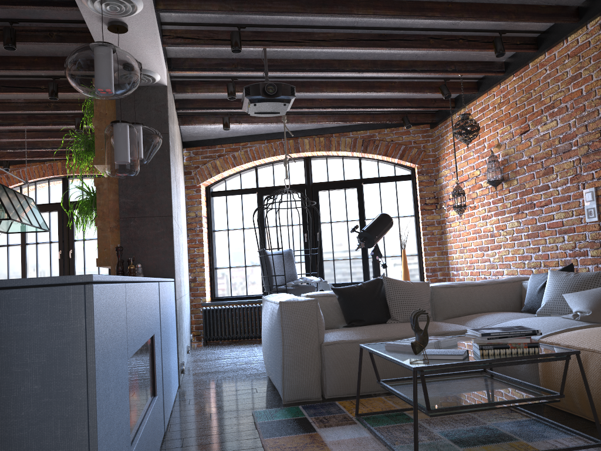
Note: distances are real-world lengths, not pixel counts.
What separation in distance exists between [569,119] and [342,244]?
4048cm

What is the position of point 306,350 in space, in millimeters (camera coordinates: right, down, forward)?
(36, 775, 3325)

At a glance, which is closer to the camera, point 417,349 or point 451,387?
point 417,349

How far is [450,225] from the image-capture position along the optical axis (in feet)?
20.9

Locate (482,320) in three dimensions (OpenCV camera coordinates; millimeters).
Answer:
(1327, 668, 3802)

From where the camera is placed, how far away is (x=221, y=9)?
11.5ft

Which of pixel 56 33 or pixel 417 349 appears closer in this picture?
pixel 417 349

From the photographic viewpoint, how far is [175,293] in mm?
4102

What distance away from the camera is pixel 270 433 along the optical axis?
2.67 meters

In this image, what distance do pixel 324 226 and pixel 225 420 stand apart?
42.0 metres

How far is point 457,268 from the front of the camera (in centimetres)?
624

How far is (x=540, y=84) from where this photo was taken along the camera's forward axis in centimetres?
457

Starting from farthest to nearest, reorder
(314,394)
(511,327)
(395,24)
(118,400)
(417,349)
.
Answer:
(395,24) > (314,394) > (511,327) > (417,349) > (118,400)

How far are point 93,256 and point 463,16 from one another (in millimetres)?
42114

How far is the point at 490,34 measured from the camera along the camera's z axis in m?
4.41

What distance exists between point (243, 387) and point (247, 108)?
222cm

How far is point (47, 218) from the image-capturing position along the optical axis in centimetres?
4077

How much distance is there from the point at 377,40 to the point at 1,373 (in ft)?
12.5

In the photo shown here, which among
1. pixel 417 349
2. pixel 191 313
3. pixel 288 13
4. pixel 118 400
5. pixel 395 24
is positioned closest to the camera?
pixel 118 400

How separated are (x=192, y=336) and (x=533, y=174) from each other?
4614mm

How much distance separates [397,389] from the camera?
2647mm

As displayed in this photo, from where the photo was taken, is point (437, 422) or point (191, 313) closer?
point (437, 422)

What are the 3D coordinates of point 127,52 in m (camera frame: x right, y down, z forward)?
(-0.84, -0.86, 2.54)
